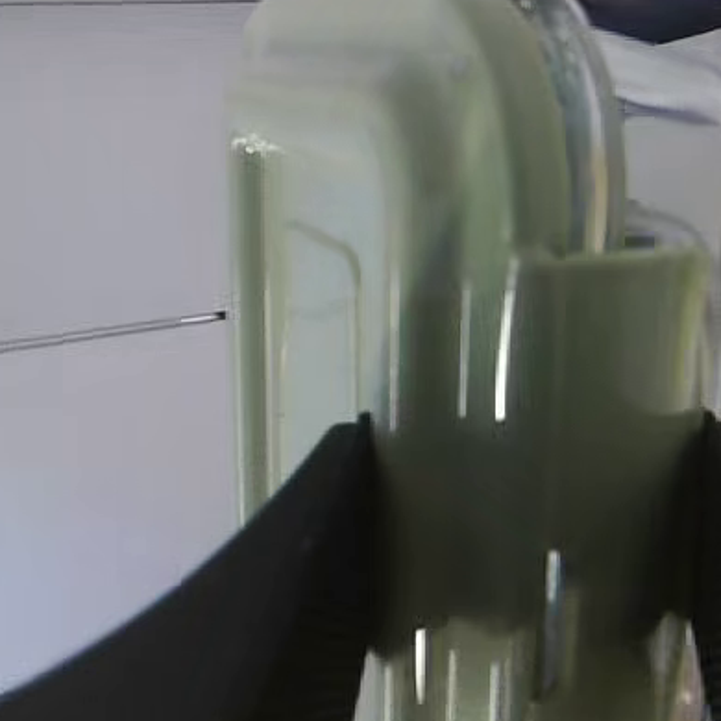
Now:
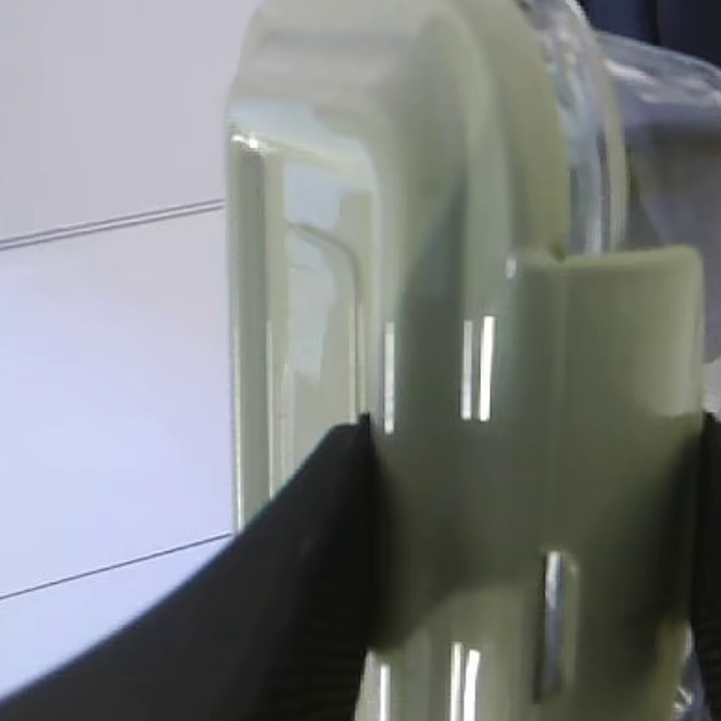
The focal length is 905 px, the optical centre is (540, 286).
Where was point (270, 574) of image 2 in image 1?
on the gripper
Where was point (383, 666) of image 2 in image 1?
moved
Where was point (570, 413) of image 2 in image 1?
moved
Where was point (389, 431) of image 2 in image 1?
moved
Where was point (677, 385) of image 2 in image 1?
moved
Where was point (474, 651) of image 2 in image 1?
moved
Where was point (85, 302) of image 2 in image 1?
out of view
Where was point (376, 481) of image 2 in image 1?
on the gripper
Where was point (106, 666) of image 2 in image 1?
on the gripper
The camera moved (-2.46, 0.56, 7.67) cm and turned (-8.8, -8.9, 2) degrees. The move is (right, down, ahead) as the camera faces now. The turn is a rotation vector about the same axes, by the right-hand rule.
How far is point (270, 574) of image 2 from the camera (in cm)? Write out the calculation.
In image 1: it moves with the camera, so can't triangulate
Estimated depth ≈ 8.1 cm
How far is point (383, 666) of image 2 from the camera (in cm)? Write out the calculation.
In image 1: it moved, so can't triangulate
Estimated depth ≈ 10.8 cm
